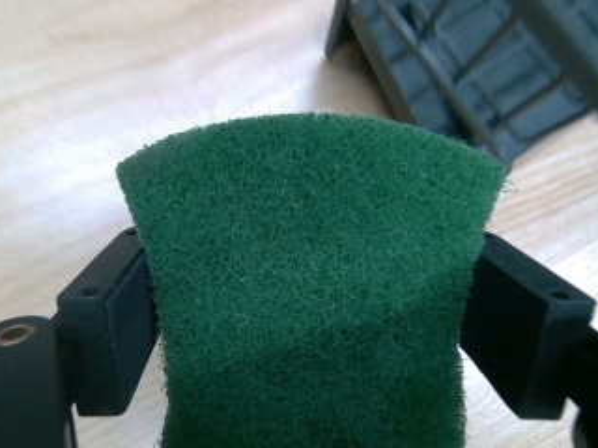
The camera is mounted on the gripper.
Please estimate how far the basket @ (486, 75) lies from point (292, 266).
0.129 m.
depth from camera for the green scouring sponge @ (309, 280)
0.072 m.
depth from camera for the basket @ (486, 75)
0.158 m.
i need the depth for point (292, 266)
0.072 m.
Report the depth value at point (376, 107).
0.200 m.
